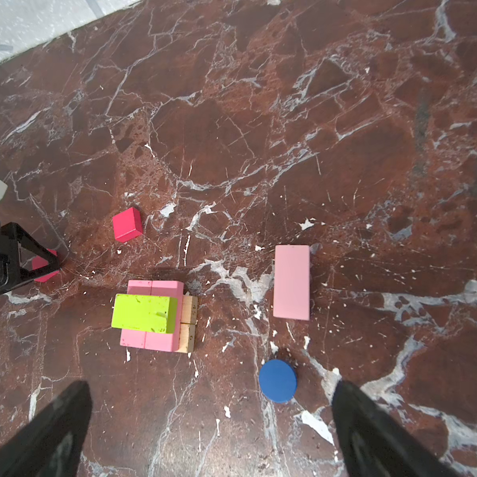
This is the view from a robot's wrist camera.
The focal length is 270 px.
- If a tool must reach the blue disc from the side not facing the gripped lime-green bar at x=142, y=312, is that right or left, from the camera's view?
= right
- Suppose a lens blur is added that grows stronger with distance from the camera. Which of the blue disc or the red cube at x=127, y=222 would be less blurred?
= the blue disc
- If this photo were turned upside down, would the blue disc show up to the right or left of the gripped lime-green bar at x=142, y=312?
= left
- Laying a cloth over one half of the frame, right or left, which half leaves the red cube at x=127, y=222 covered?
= left
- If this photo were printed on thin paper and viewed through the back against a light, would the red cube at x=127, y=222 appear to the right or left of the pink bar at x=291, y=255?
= right
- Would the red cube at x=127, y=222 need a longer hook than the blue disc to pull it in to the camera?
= yes
